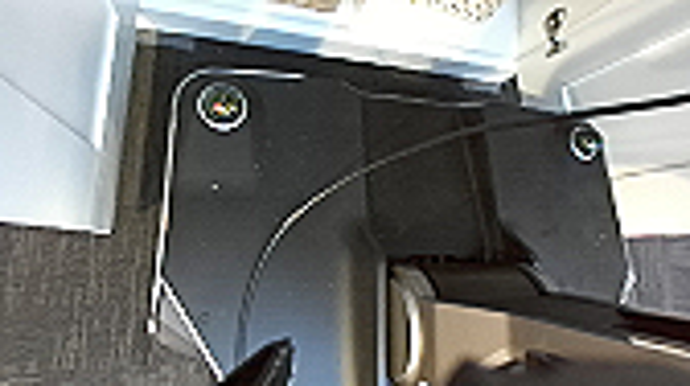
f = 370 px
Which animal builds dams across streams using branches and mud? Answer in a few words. The beaver
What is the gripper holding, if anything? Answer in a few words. Nothing that can be clearly seen.
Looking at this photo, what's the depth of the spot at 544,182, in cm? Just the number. 53.6
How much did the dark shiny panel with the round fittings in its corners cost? I can't tell its price from the photo.
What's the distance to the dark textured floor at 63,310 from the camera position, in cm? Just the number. 57.3
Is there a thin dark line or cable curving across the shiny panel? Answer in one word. Yes
